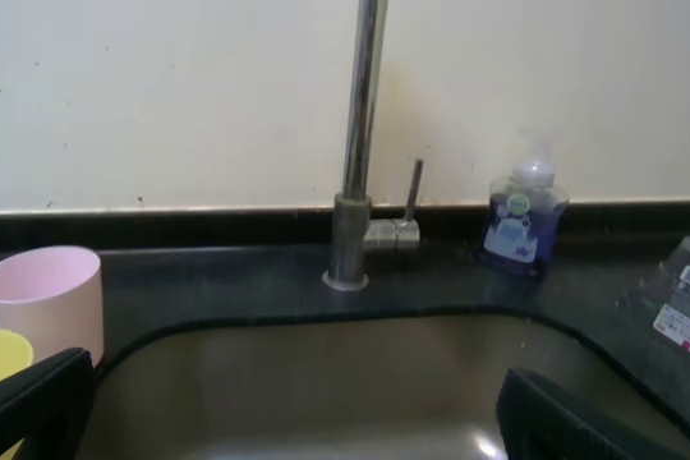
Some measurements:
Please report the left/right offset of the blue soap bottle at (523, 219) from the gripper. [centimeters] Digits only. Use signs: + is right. +24.2
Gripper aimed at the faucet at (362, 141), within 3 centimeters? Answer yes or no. No.
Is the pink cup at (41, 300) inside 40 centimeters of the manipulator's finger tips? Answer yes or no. Yes.
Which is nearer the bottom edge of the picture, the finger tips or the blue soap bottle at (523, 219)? The finger tips.
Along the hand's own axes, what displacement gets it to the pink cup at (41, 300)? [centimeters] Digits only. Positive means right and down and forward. (-16.7, +8.9, +14.4)
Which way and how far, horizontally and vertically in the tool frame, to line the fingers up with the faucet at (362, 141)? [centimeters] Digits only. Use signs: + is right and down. (+5.5, +3.0)
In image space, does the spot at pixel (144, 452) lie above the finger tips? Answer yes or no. No.
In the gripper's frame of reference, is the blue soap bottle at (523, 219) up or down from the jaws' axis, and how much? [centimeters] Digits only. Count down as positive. +12.5
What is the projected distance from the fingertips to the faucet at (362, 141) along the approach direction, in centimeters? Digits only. 31.0
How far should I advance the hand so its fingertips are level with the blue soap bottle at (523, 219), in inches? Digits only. 13.5
